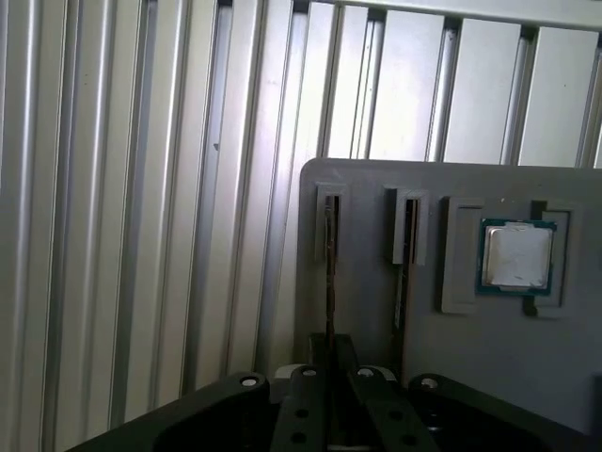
So how far away from us is the ram at (329, 259) in this picture? Answer in inches. Answer in a sentence.
=> Relative to the camera, the ram at (329, 259) sits at a depth of 7.2 inches.
How far is the gray holder at (451, 344) from where the picture was taken? Answer in inches. Answer in a sentence.
=> As far as I can tell, the gray holder at (451, 344) is 7.6 inches from the camera.
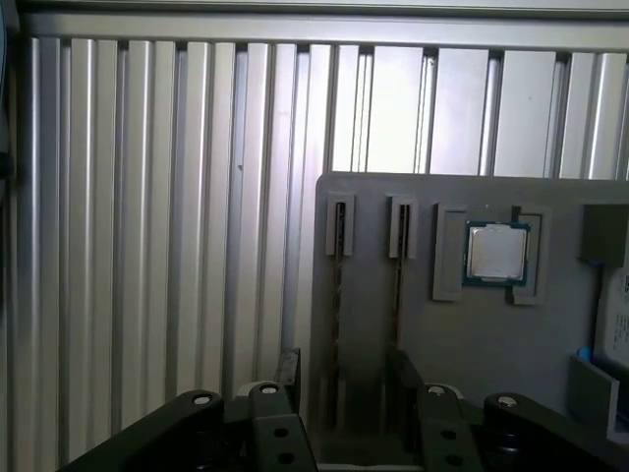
So how far away from us is the surface at (462, 287) in this picture? Answer in inches. Answer in a sentence.
=> Relative to the camera, the surface at (462, 287) sits at a depth of 9.3 inches.
How far is the grey holder at (472, 344) from where the picture was taken? Answer in inches. Answer in a sentence.
=> As far as I can tell, the grey holder at (472, 344) is 9.4 inches from the camera.
